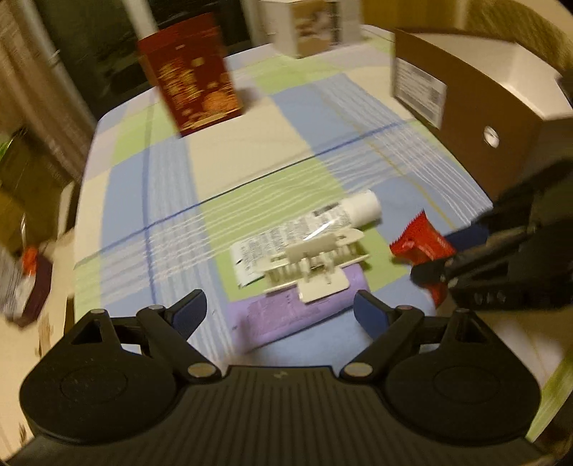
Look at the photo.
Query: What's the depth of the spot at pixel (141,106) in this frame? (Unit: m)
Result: Approx. 0.50 m.
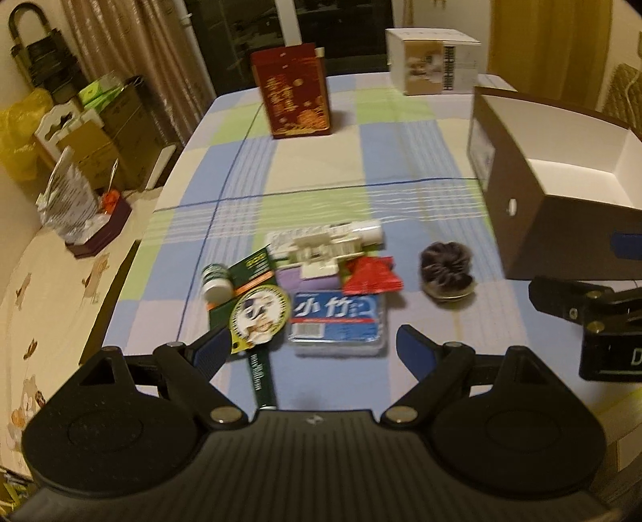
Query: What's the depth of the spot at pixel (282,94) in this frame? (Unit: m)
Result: Approx. 0.45 m.
